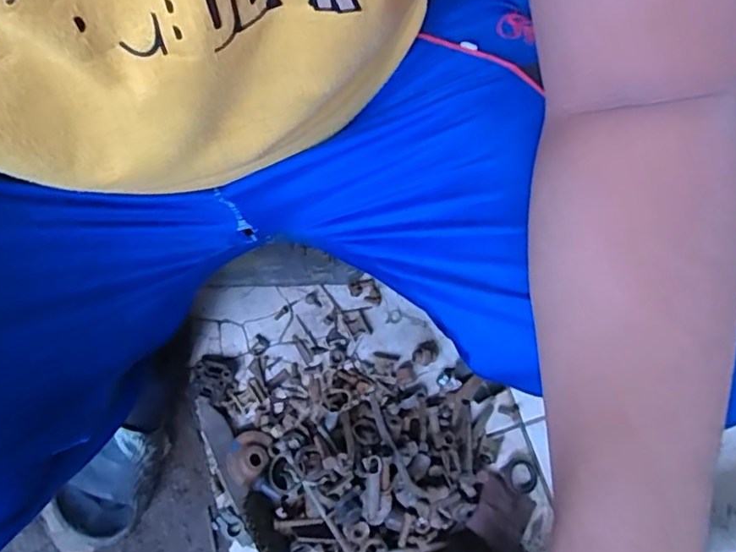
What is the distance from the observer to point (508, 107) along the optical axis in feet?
1.23

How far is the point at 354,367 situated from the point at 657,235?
0.58 meters

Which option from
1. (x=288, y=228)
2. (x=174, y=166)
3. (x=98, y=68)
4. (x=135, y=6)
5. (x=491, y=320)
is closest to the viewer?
(x=135, y=6)

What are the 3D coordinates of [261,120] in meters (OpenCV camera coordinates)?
(-0.054, -0.079, 0.311)

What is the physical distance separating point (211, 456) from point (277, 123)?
0.57 meters

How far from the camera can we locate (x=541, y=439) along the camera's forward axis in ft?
2.53

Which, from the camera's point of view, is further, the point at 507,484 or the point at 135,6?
the point at 507,484

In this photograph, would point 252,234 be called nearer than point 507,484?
Yes

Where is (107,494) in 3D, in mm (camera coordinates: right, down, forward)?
(-298, 251, 689)

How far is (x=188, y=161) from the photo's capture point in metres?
0.33

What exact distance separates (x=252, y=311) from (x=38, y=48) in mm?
605

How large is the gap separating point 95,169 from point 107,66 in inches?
2.92

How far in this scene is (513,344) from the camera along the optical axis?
1.260 ft

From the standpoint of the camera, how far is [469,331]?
1.346 ft

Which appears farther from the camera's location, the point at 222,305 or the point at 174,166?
the point at 222,305

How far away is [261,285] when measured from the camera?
826mm

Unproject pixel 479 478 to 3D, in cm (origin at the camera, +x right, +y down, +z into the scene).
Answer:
(13.3, 24.3, 72.3)

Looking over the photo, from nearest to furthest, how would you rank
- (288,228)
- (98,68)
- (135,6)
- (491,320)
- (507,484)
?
(135,6) → (98,68) → (491,320) → (288,228) → (507,484)

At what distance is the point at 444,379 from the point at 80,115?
595 millimetres

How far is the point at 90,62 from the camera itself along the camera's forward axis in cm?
24.5

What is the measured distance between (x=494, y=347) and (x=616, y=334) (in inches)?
5.82

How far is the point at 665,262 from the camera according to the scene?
248 millimetres

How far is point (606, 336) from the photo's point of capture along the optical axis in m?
0.26
